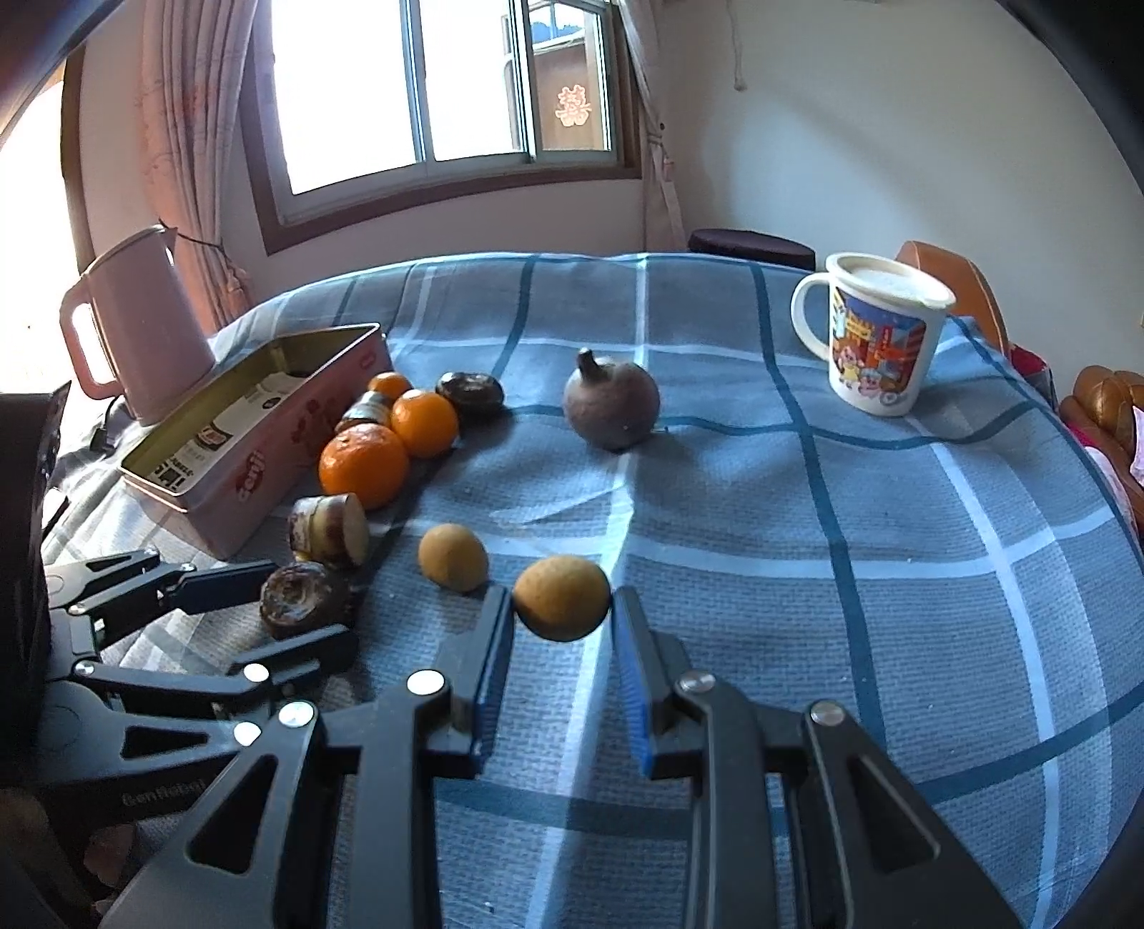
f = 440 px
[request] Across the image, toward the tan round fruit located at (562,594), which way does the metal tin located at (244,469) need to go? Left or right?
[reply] right
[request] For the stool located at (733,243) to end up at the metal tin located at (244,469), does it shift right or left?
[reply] left
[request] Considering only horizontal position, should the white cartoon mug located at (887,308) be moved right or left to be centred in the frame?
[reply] left
